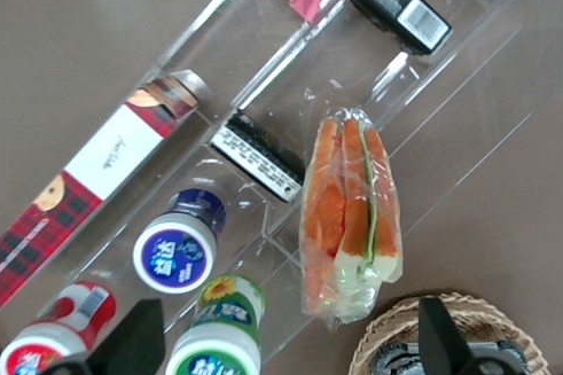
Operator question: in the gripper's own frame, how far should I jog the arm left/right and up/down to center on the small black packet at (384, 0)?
It's 5.1 cm right and 13.6 cm up in the gripper's frame.
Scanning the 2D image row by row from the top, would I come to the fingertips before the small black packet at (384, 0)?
No.
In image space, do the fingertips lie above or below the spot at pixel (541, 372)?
The fingertips appear above the spot at pixel (541, 372) in the image.
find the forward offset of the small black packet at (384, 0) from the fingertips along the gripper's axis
16.3 cm forward.
